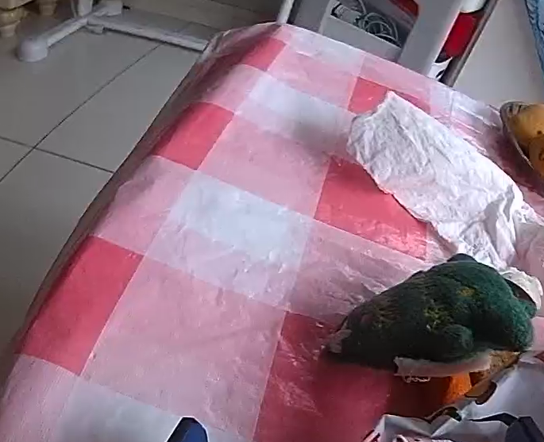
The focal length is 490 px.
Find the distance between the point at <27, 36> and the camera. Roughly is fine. 46 inches
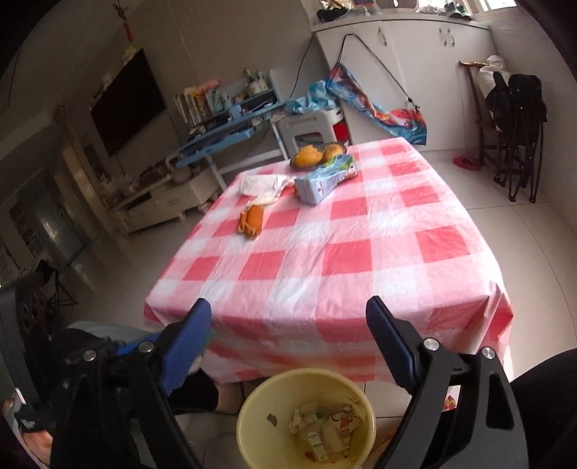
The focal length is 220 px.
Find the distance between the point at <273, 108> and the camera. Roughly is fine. 42 inches
